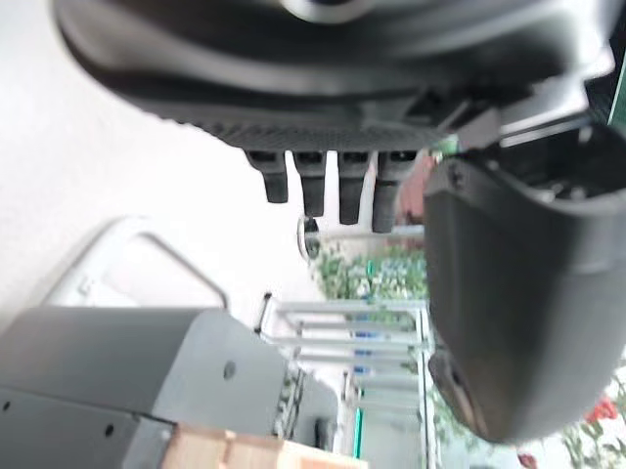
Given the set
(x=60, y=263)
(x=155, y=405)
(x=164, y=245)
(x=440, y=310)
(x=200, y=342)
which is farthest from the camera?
(x=164, y=245)

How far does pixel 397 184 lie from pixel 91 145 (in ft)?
2.43

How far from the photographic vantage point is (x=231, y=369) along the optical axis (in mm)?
423

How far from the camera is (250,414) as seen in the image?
462 mm

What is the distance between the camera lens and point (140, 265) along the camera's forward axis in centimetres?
70.7

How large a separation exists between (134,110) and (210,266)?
1.501 ft

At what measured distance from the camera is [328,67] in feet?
0.16

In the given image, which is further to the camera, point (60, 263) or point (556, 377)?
point (60, 263)

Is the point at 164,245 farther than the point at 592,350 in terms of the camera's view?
Yes

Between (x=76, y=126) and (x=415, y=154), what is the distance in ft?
2.50

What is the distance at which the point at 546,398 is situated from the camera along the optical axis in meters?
0.07

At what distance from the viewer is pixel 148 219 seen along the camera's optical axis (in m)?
0.74

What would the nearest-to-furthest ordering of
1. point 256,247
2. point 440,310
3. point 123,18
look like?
point 123,18
point 440,310
point 256,247

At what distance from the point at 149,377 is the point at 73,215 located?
0.44m

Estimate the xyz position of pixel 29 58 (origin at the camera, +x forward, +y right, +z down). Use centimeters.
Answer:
(52.3, -53.4, -33.2)

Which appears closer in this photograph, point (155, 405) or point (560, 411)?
point (560, 411)

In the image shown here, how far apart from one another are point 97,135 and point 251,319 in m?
0.75

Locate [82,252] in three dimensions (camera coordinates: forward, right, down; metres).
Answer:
(0.598, -0.491, 0.018)

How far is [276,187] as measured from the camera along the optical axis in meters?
0.14

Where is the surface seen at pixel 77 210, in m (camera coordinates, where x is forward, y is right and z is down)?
(0.592, -0.496, -0.065)

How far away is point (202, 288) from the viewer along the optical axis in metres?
0.89

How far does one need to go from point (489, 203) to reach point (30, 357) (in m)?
0.60

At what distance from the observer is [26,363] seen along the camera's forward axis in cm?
41.0
